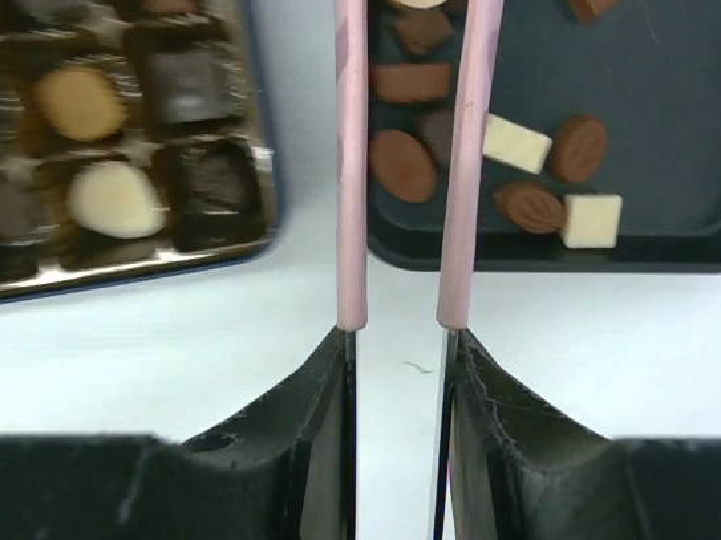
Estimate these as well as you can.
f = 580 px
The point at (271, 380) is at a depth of 30.9 cm.
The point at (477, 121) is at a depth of 13.2 cm.
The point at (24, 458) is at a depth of 3.5 cm.
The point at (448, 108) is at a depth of 26.4 cm.
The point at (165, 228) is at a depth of 25.5 cm.
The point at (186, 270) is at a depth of 23.2 cm.
